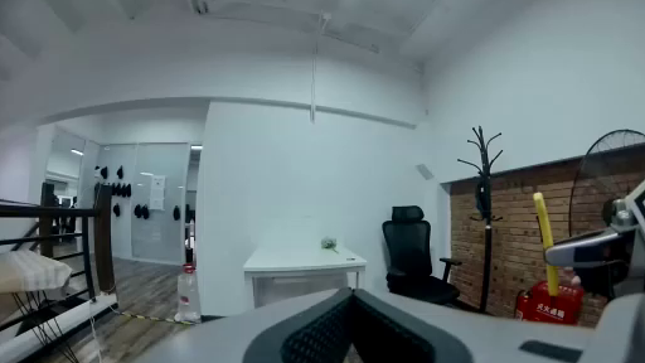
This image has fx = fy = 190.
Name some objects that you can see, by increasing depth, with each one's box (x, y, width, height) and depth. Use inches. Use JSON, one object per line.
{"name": "black coat rack", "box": [457, 126, 46, 187], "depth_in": 50.6}
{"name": "clear plastic bottle", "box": [175, 263, 27, 60], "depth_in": 53.6}
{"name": "black office chair", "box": [383, 205, 79, 100], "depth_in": 73.0}

